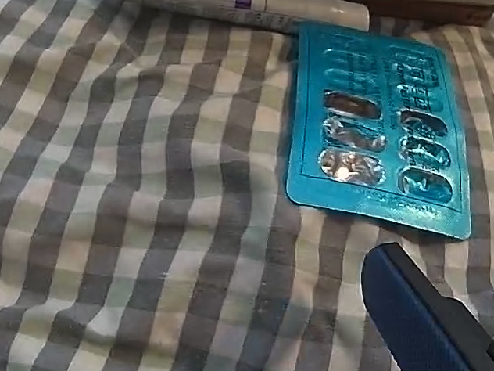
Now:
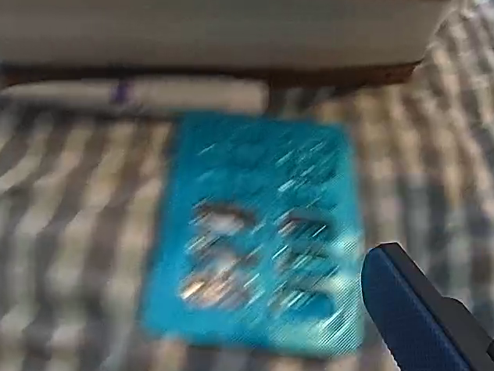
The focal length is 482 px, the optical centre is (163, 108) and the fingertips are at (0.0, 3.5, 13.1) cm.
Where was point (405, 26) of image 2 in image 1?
out of view
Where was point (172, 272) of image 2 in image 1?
[310, 148]
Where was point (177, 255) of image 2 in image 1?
[313, 134]
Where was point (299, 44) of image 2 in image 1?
out of view
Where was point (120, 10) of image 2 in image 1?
out of view
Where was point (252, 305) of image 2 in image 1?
[383, 183]
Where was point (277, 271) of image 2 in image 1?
[402, 156]
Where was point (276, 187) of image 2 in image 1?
[391, 87]
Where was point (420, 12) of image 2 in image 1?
out of view
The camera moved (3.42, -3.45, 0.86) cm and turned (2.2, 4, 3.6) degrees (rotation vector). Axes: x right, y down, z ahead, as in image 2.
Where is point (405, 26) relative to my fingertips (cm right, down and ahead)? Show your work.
Same point in image 1: out of view, so can't triangulate
Depth by eye ~ 19.3 cm
Right of the camera ~ 10.8 cm
Down from the camera ~ -3.6 cm
From the fingertips = (right, down, depth) - fingertips = (10.8, -3.6, 19.3) - (0.0, 3.5, 13.1) = (10.8, -7.1, 6.2) cm
Would closing now pinch that exact spot? no
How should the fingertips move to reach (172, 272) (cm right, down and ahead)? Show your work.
Same point in image 1: (310, 148)
Lens distortion: small
Without the rotation = (310, 148) rotated by (-2.2, -4, -3.6) degrees = (277, 158)
Disparity in y = 158 - 272 = -114 px
Pixels from centre = 158 - 108 = 50 px
Depth = (focal length * move down - pixels from centre * move ahead) / disparity = (482 * (-3.45) - 50 * 0.86) / (-114) = (-1662.9 - 43) / (-114) = -1705.9 / (-114) = 15.0 cm
Right of the camera ~ 0.3 cm
Down from the camera ~ 5.3 cm
From the fingertips = (right, down, depth) - fingertips = (0.3, 5.3, 15.0) - (0.0, 3.5, 13.1) = (0.3, 1.8, 1.9) cm
Would closing now pinch that exact spot? no
